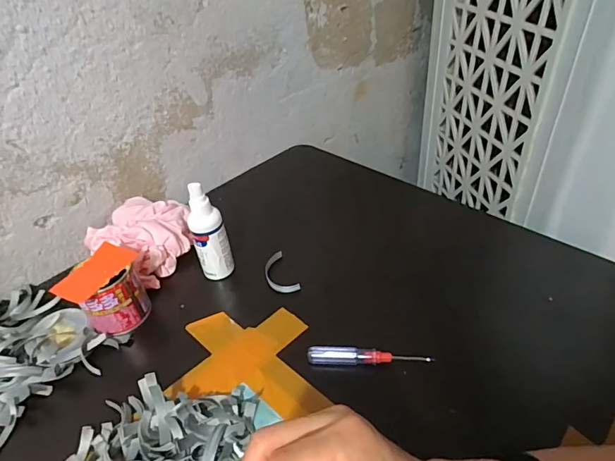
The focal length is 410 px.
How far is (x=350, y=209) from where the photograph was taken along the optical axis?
0.740 metres

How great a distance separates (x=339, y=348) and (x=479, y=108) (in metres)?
0.549

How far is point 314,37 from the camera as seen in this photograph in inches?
28.61

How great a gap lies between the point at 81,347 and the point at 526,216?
0.673m

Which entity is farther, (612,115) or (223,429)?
(612,115)

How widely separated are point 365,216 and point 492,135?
264mm

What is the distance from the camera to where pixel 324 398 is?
1.269 feet

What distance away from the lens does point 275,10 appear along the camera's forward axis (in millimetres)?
639

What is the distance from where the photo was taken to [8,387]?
0.409 m

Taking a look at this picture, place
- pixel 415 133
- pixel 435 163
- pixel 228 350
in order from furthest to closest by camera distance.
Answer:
pixel 415 133 → pixel 435 163 → pixel 228 350

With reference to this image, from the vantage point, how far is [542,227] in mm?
673

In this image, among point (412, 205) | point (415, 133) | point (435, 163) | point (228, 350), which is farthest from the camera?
point (415, 133)

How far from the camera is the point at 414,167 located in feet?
3.690

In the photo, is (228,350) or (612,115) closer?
(228,350)

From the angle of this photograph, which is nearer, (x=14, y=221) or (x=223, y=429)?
(x=223, y=429)

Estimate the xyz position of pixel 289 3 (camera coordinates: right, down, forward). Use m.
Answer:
(-0.028, -0.359, 0.656)

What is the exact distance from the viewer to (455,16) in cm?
75.5

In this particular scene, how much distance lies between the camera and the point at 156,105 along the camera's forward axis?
0.564 m

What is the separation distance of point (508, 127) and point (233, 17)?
466mm

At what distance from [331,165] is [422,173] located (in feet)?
1.259

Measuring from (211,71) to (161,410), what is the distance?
1.502 feet

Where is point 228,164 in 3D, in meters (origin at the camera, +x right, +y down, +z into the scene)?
(-0.132, -0.111, 0.697)

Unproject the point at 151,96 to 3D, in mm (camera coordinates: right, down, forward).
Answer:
(-209, -180, 554)
